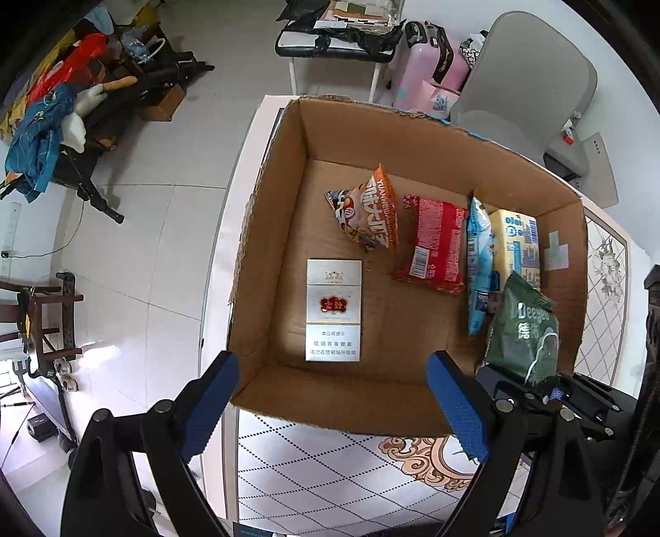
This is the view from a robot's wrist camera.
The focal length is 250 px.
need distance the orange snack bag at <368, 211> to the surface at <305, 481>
That's roughly 33.9 cm.
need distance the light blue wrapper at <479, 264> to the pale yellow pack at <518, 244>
That's roughly 5.3 cm.
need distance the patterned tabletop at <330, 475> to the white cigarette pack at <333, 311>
That's roughly 22.7 cm.
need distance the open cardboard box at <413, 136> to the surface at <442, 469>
That's roughly 41.4 cm.
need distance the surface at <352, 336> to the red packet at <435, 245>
That's roughly 12.5 cm.
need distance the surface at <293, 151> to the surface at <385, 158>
That's roughly 9.6 cm.
